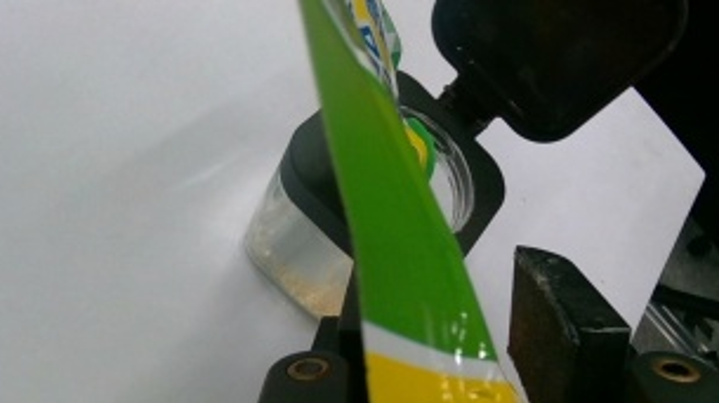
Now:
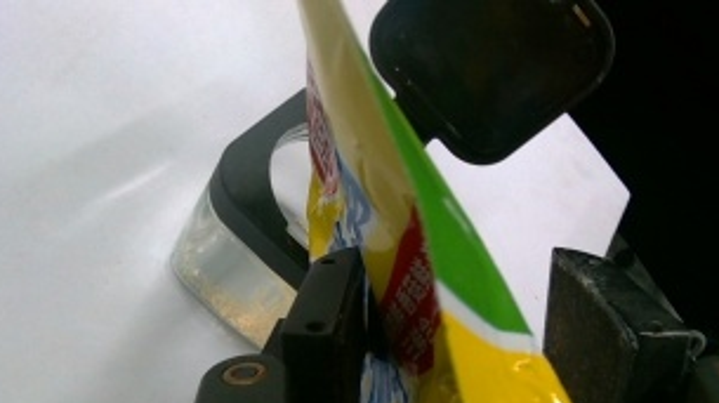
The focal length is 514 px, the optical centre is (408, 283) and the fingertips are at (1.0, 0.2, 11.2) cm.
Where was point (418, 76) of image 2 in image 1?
[479, 55]
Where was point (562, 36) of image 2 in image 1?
[629, 5]
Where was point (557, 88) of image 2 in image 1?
[624, 59]
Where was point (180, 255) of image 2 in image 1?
[252, 237]
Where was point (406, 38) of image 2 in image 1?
[469, 17]
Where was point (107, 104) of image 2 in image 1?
[185, 97]
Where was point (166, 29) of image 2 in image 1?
[237, 24]
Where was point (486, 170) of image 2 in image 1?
[550, 149]
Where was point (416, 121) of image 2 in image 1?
[477, 101]
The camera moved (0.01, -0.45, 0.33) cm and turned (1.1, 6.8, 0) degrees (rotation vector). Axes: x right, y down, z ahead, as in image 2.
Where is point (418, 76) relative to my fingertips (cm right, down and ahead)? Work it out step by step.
Same point in image 1: (479, 55)
Lens distortion: small
With the camera's turn undone = (479, 55) rotated by (-1.1, -6.8, 0) degrees = (417, 69)
Shift in y = 69 - 76 = -7 px, too small to triangulate
Estimated depth ≈ 19.9 cm
Right of the camera = (x - centre x) · depth / focal length = (418 - 408) · 19.9 / 514 = 0.4 cm
Down from the camera = (y - centre y) · depth / focal length = (76 - 283) · 19.9 / 514 = -8.0 cm
Offset = (right, down, depth) - fingertips = (0.4, -8.0, 19.9) - (1.0, 0.2, 11.2) = (-0.6, -8.2, 8.7) cm
Between the fingers? no
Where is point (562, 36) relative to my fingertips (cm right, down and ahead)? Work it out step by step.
Same point in image 1: (629, 5)
Lens distortion: small
With the camera's turn undone = (629, 5) rotated by (-1.1, -6.8, 0) degrees = (558, 29)
Shift in y = 29 - 36 = -7 px, too small to triangulate
Estimated depth ≈ 17.2 cm
Right of the camera = (x - centre x) · depth / focal length = (562 - 408) · 17.2 / 514 = 5.2 cm
Down from the camera = (y - centre y) · depth / focal length = (36 - 283) · 17.2 / 514 = -8.3 cm
Offset = (right, down, depth) - fingertips = (5.2, -8.3, 17.2) - (1.0, 0.2, 11.2) = (4.2, -8.5, 6.0) cm
Between the fingers? no
